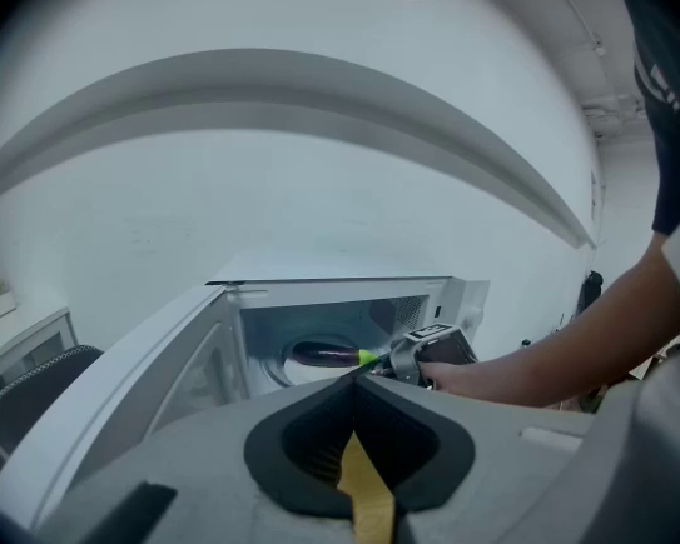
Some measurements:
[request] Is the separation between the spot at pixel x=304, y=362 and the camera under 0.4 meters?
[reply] Yes.
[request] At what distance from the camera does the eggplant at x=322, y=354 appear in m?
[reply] Its depth is about 0.330 meters.
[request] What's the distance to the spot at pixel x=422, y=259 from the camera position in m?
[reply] It's about 0.679 meters away.
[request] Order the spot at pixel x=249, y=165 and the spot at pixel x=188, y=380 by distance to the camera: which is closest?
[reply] I'd say the spot at pixel x=188, y=380.
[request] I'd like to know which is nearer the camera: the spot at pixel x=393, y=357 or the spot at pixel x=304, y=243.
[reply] The spot at pixel x=393, y=357, by the look of it.
